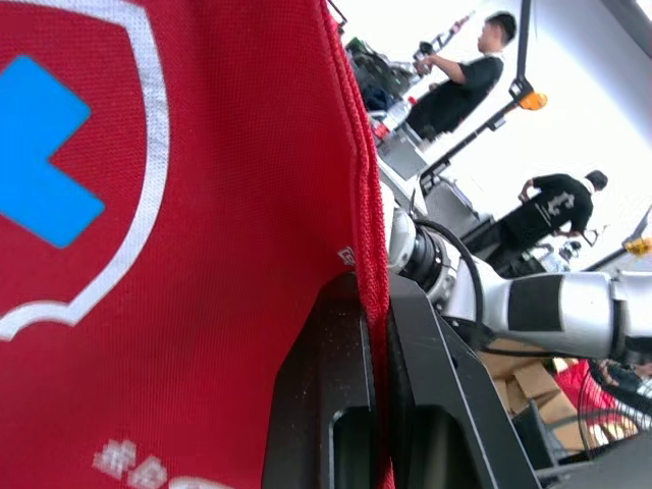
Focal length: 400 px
Which sits in front relative to the camera, pixel (35,370) or pixel (417,271)?
=> Pixel (35,370).
From where the camera is, is pixel (184,215) the more distant one compared to pixel (308,343)?
=> Yes.
Let me know the depth of pixel (182,125).
=> Approximately 9.9 cm.
From the camera's point of view, is pixel (331,355) more than 5 cm away?
=> Yes.
Estimate depth: pixel (503,290).
=> Approximately 33.4 cm.
What distance is there between pixel (35,370) and pixel (503,290)?
=> Approximately 31.8 cm.
how far is it pixel (417,271) to pixel (184,215)
=> Approximately 22.2 cm.
